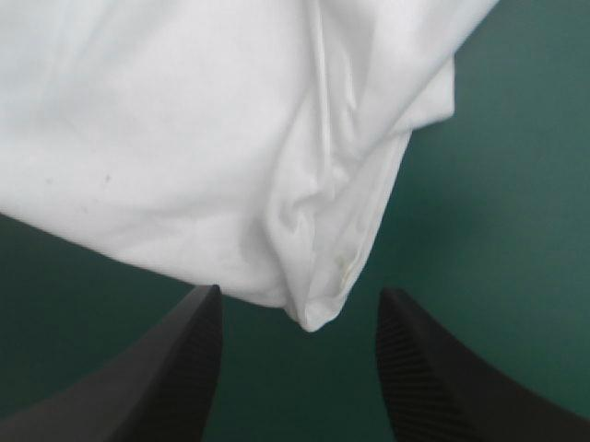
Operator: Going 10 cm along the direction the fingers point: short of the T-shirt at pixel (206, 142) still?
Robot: nope
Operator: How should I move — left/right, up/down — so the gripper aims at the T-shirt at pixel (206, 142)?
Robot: 3.8 cm to the left / 2.9 cm up
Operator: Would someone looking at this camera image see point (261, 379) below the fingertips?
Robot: yep
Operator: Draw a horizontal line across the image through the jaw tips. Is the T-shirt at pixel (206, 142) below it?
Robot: nope
